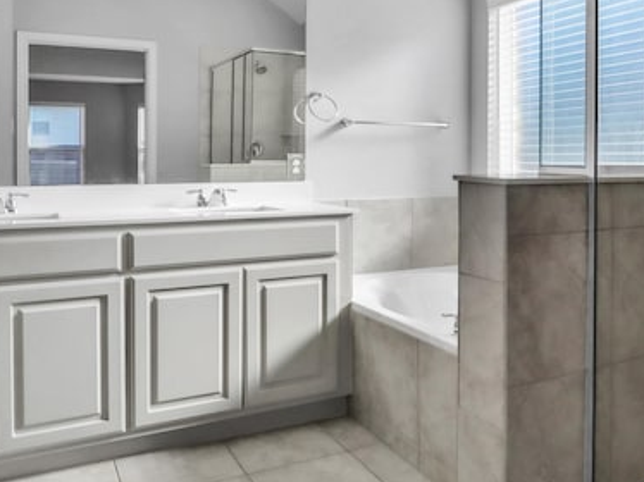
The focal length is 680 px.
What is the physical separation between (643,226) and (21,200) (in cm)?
228

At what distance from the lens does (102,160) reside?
9.48ft

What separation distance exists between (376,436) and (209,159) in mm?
1384

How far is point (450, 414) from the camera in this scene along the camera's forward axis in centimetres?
214

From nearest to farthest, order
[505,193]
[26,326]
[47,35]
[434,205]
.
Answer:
[505,193], [26,326], [47,35], [434,205]

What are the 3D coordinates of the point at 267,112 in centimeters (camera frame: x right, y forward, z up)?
(-25, 317, 60)

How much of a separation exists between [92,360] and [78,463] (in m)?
0.39

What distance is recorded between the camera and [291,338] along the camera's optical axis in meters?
2.70

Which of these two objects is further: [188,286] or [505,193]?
[188,286]

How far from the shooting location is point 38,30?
2.75 metres

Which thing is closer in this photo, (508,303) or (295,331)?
(508,303)

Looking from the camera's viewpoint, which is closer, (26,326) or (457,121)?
(26,326)

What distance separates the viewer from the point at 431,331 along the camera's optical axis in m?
2.25

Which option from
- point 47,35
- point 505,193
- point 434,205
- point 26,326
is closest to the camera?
point 505,193

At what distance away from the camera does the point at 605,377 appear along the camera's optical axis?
69.2 inches

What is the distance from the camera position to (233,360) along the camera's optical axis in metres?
2.60

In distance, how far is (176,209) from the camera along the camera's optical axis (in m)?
3.01

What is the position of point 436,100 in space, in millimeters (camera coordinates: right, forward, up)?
(630, 3637, 772)

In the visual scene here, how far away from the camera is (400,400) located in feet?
8.05

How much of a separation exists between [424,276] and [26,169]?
6.03 feet

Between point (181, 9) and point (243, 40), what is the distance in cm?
30

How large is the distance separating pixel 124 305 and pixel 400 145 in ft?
5.60

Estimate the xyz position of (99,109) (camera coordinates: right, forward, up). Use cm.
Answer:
(-92, 287, 55)
